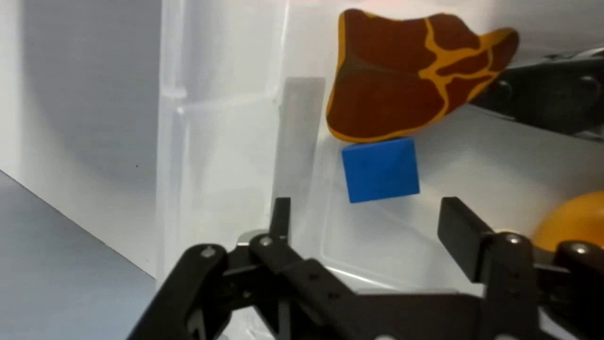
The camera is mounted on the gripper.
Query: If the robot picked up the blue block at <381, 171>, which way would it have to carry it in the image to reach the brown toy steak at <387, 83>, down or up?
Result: up
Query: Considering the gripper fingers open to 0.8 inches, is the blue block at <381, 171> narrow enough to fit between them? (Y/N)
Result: N
